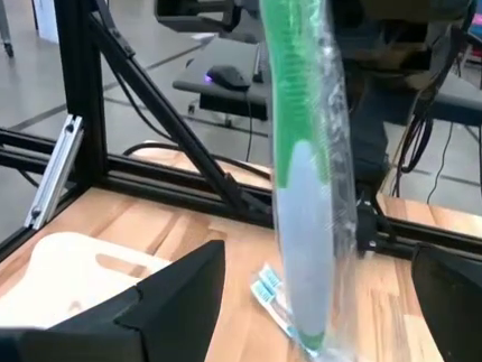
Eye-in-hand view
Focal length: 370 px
how should the end effector move to reach the wrapped green toothbrush at (x=303, y=182), relative to itself
In inches, please. Just the number. Count right and up and forward as positive.
-0.2, +1.1, -0.5
